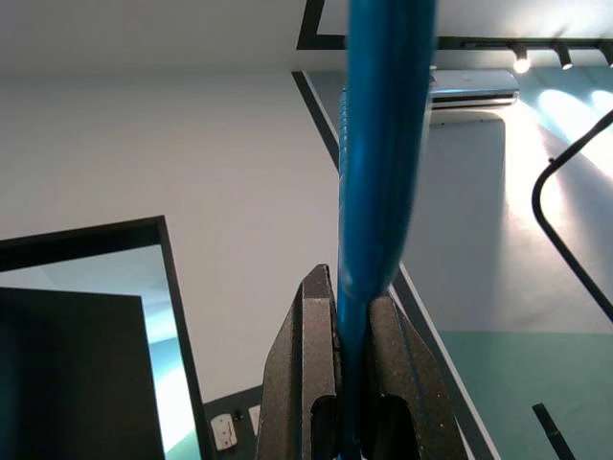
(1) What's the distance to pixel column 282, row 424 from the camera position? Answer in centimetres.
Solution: 6.2 centimetres
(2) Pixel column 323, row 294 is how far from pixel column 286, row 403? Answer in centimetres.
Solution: 2.5 centimetres
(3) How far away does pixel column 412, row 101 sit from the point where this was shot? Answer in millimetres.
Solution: 55 millimetres
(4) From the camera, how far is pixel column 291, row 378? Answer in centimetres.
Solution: 6.9 centimetres
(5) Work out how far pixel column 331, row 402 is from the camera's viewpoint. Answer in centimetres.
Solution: 6.6 centimetres
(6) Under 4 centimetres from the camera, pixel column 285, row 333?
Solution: nope
